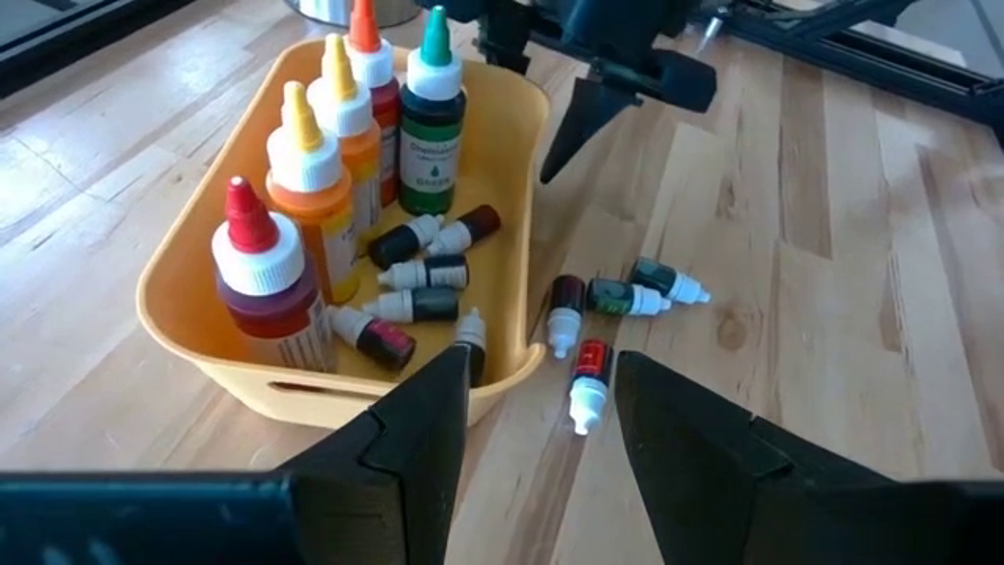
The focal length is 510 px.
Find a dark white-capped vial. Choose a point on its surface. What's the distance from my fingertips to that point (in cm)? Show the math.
Where the fingertips would meet: at (552, 375), depth ~ 11.0 cm
Dark white-capped vial: at (402, 242), depth ~ 28.1 cm
Ahead = object depth - fingertip depth = 28.1 - 11.0 = 17.1 cm
Right of the fingertips ~ -6.7 cm
Down from the fingertips ~ -4.4 cm
Total distance = sqrt(ahead**2 + right**2 + down**2) = sqrt(17.1**2 + (-6.7)**2 + (-4.4)**2) = 18.9 cm
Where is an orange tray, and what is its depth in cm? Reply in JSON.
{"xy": [319, 399], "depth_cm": 18.3}
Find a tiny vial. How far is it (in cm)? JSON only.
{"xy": [479, 222], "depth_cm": 30.0}
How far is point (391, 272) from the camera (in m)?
0.272
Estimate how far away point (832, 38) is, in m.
0.555
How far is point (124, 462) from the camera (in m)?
0.213
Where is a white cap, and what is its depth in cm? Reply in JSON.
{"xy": [262, 273], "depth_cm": 16.5}
